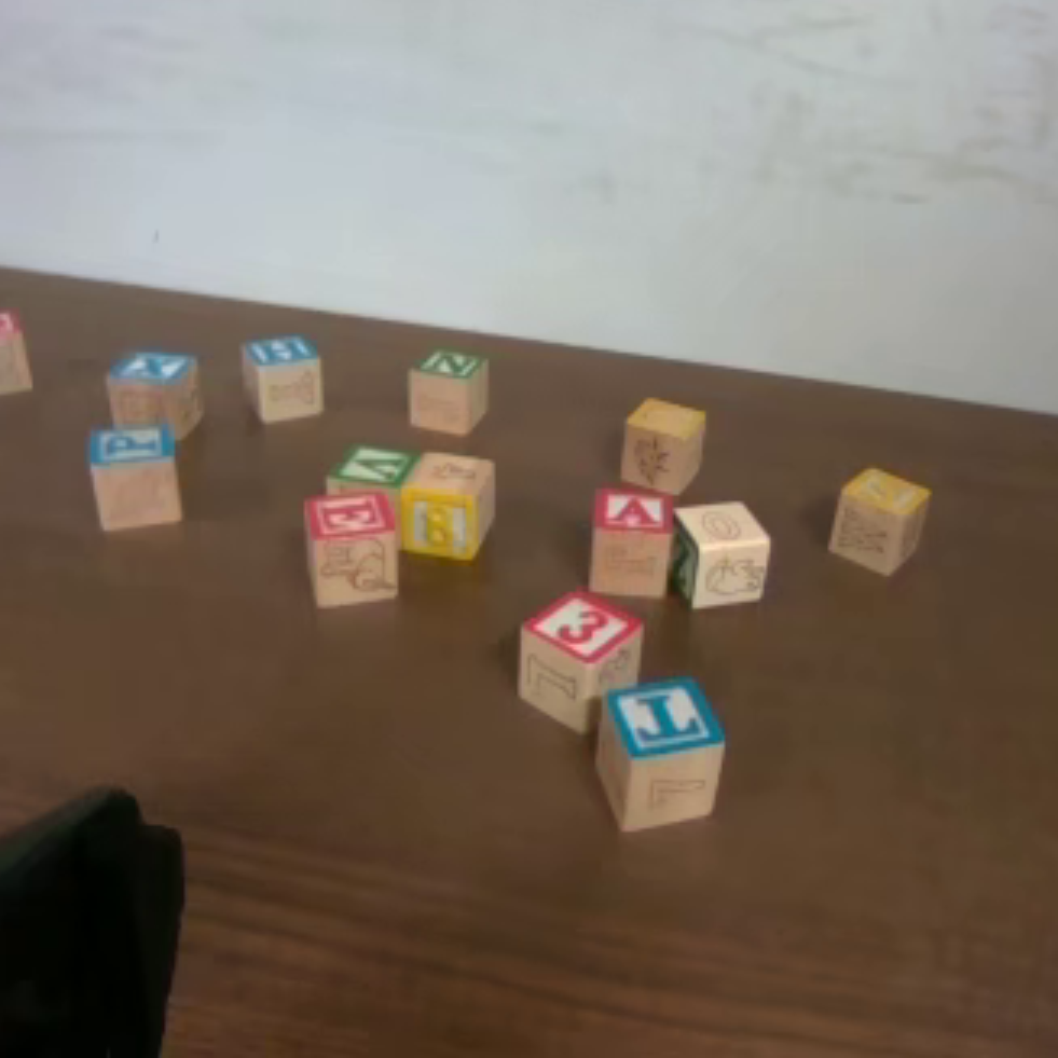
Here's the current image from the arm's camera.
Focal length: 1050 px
| nearer item, the blue-faced cube at pixel column 661, row 732 vs the yellow-faced cube at pixel column 884, row 506 | the blue-faced cube |
| the yellow-faced cube at pixel column 884, row 506 grip opening | 3.6 cm |
